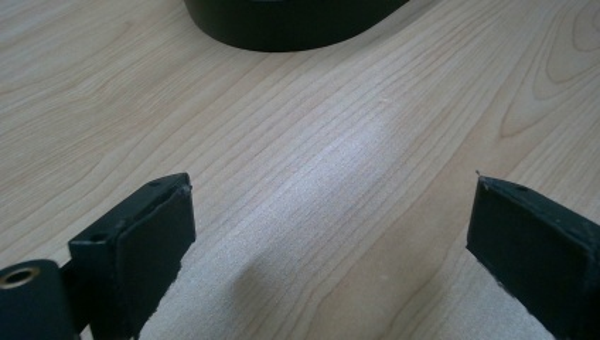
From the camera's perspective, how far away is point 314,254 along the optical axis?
0.118 m

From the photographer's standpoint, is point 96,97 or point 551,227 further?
point 96,97

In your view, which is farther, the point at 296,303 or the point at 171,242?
the point at 296,303

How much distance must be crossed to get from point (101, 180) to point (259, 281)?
92mm

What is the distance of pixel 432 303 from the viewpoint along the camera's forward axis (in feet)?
0.347

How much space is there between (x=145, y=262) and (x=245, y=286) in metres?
0.052

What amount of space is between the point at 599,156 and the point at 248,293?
154mm

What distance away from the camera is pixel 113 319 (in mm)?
62

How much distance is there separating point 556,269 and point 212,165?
0.125 metres

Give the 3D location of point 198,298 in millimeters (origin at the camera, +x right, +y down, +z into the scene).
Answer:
(-38, 47, 113)

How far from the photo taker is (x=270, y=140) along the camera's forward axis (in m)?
0.147

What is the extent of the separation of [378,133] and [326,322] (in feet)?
0.275

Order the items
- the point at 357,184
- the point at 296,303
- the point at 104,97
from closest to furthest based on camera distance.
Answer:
the point at 296,303
the point at 357,184
the point at 104,97

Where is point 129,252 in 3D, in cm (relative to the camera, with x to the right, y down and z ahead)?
(-3.6, 1.7, 6.4)

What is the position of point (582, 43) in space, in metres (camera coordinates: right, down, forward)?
(0.149, -0.067, 0.162)

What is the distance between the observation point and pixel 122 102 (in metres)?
0.169

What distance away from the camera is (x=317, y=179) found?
0.134 metres

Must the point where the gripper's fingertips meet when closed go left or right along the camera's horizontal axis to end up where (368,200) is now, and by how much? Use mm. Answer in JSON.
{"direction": "right", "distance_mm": 19}

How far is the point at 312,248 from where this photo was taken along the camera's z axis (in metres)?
0.119

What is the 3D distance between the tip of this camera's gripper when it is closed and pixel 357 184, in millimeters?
23

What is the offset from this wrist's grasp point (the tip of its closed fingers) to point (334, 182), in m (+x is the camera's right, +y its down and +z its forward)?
(0.005, -0.002, 0.020)

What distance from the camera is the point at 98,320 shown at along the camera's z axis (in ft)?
0.203

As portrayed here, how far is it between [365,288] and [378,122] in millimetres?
76

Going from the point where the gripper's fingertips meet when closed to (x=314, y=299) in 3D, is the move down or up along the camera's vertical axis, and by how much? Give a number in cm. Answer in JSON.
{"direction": "down", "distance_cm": 3.9}

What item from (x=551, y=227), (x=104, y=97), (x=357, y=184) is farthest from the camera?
(x=104, y=97)

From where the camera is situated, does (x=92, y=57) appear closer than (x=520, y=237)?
No

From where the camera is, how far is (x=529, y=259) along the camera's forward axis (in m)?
0.070
